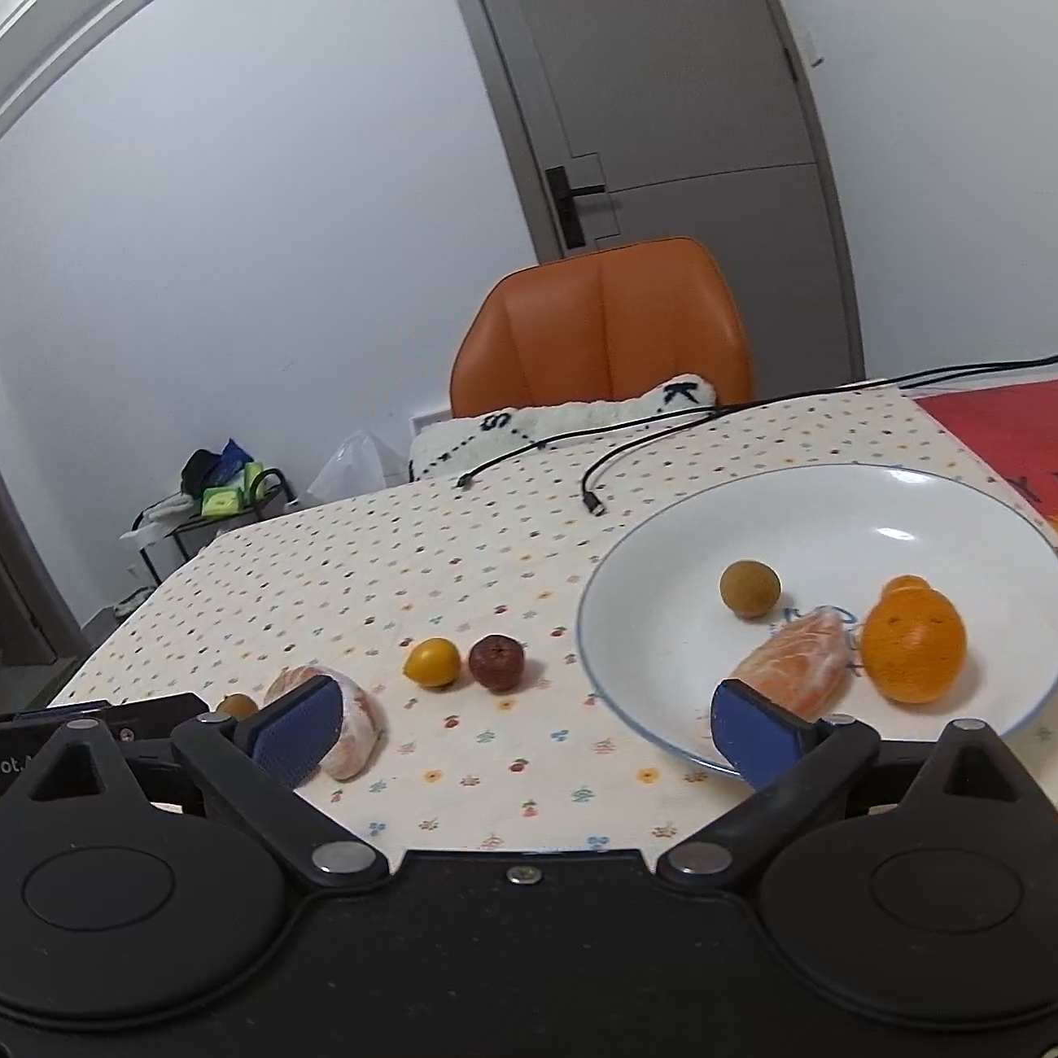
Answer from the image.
[request] In a camera frame with z pointing forward, is the z-offset from the brownish fruit located at (495, 659) to the orange located at (915, 637) positive or negative?
a. negative
b. positive
[reply] a.
[request] Pushing the yellow fruit located at (431, 662) in a straight line until it touches the orange located at (915, 637): which way does the yellow fruit located at (431, 662) travel in the camera's view, right or left?
a. left
b. right
[reply] b.
[request] If the robot clears objects from right to left in the image, which does it pick first, the orange located at (915, 637) or the brownish fruit located at (495, 659)?
a. the brownish fruit
b. the orange
[reply] b.
